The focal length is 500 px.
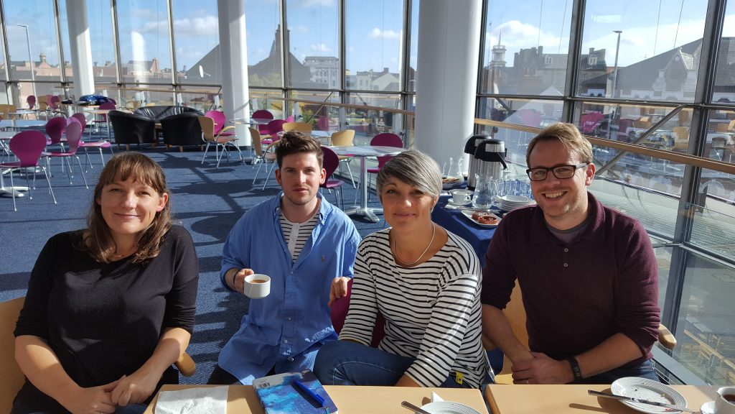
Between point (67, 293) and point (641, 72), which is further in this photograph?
point (641, 72)

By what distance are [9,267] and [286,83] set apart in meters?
8.54

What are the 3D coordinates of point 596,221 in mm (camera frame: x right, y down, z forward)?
(767, 49, 1678)

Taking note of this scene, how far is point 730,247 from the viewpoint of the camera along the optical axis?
2361 millimetres

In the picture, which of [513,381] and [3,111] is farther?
[3,111]

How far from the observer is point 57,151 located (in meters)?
11.0

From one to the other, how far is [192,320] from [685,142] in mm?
5965

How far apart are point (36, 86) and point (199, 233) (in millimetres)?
15449

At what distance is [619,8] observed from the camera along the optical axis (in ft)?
20.7

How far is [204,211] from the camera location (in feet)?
20.0

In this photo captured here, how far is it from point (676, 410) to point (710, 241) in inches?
69.1

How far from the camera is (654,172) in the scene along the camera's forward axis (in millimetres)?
4652

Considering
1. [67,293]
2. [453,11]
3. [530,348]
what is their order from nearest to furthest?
[67,293] < [530,348] < [453,11]

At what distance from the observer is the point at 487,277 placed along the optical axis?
1.85m

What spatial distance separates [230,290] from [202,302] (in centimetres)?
159

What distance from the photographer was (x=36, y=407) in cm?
151

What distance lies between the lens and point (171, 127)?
10602 mm

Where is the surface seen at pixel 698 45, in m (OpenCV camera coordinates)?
(3.70, -1.80, 5.59)

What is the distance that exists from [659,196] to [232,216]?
14.5ft

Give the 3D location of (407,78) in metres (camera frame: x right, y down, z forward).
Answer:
(0.72, -2.31, 9.03)

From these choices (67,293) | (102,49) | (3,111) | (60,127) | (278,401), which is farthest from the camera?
(102,49)

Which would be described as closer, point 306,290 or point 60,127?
point 306,290

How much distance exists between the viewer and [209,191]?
7199mm
